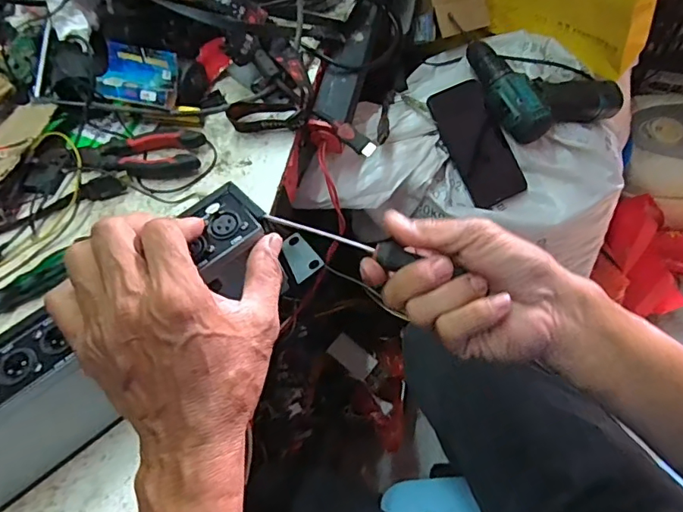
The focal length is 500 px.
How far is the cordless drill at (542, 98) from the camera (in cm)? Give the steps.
Edge pixels: (465, 56), (624, 103)
Actual size parallel to the image plane ≈ 23.4 cm
Size in pixels = √((624 − 465)² + (103 − 56)²) = 166 px
Distance from the camera = focal length × actual size / size in pixels = 500 × 23.4 / 166 = 70.5 cm
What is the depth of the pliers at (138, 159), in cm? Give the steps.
Edge pixels: (79, 155), (207, 144)
Actual size parallel to the image plane ≈ 12.8 cm
Size in pixels = √((207 − 79)² + (155 − 144)²) = 128 px
Distance from the camera = focal length × actual size / size in pixels = 500 × 12.8 / 128 = 50.0 cm
